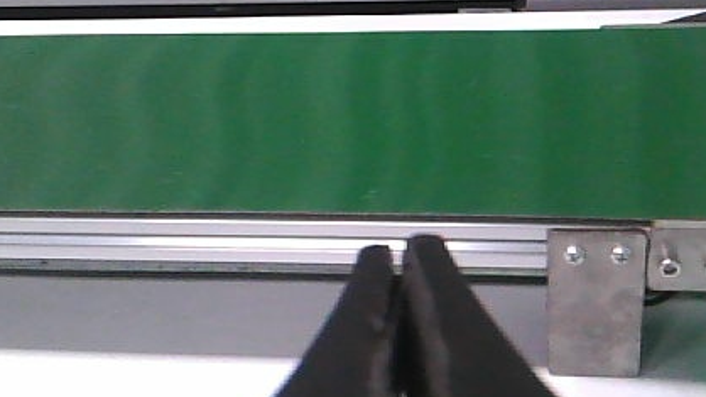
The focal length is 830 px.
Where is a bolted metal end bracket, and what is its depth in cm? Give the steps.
Location: (595, 269)
Opposite edges: (548, 301), (642, 301)
Apparent span = 642 - 548 = 94 px
Real span ~ 3.3 cm
Distance = focal length * real span / apparent span = 830 * 3.3 / 94 = 29.1 cm
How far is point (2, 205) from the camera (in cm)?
31.6
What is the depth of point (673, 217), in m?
0.285
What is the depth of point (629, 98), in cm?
35.6
